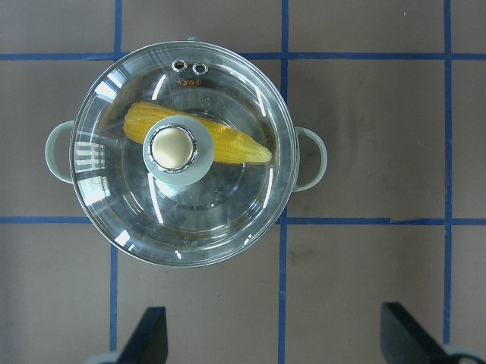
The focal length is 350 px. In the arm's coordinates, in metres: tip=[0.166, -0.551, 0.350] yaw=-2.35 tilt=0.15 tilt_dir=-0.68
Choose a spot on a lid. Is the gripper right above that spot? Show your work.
Lid: pixel (184, 155)
Going straight down, the gripper lands at: (258, 236)
Offset right in the image ≈ -0.067 m
Offset up in the image ≈ 0.092 m
Image right, in the arm's axes = (cos(yaw), sin(yaw)) = (cos(-2.35), sin(-2.35)) = (-0.703, -0.711)
Image up, in the arm's axes = (-sin(yaw), cos(yaw)) = (0.711, -0.703)
Move = offset right × image right + offset up × image up = -0.067 × (-0.703, -0.711) + 0.092 × (0.711, -0.703) = (0.113, -0.017) m
New position = tip + move = (0.166, -0.551) + (0.113, -0.017) = (0.279, -0.568) m
Length of the move = √(0.113² + (-0.017)²) = 0.114 m
Lined up (within 0.02 m)? 0.114 ≥ 0.02, so no
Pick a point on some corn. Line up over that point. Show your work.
Corn: pixel (235, 148)
Going straight down, the gripper lands at: (258, 236)
Offset right in the image ≈ -0.026 m
Offset up in the image ≈ 0.115 m
Image right, in the arm's axes = (cos(yaw), sin(yaw)) = (cos(-2.35), sin(-2.35)) = (-0.703, -0.711)
Image up, in the arm's axes = (-sin(yaw), cos(yaw)) = (0.711, -0.703)
Move = offset right × image right + offset up × image up = -0.026 × (-0.703, -0.711) + 0.115 × (0.711, -0.703) = (0.100, -0.062) m
New position = tip + move = (0.166, -0.551) + (0.100, -0.062) = (0.266, -0.613) m
Length of the move = √(0.100² + (-0.062)²) = 0.118 m
Lined up to begin with (within 0.02 m)? 0.118 ≥ 0.02, so no
